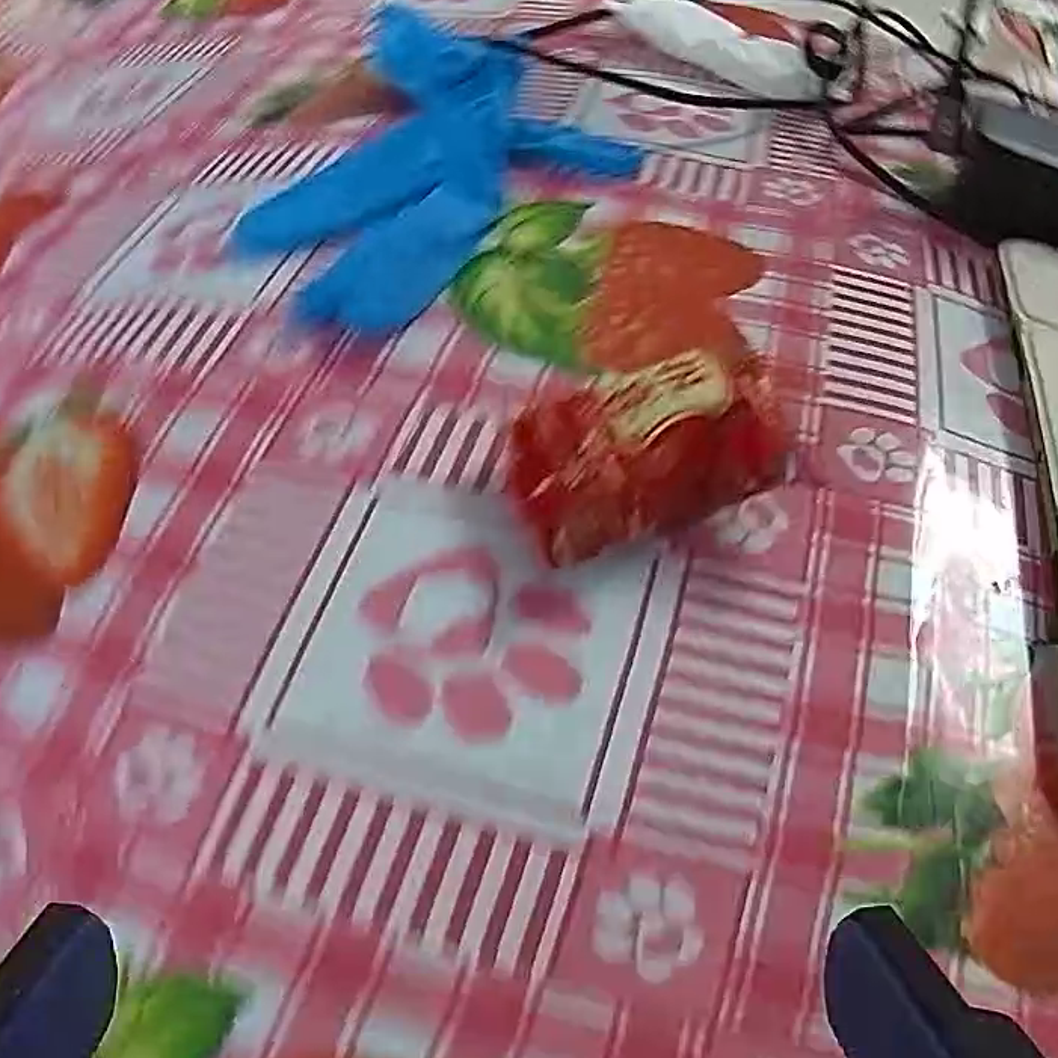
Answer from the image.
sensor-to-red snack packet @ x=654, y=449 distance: 0.17 m
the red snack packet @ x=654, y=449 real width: 0.03 m
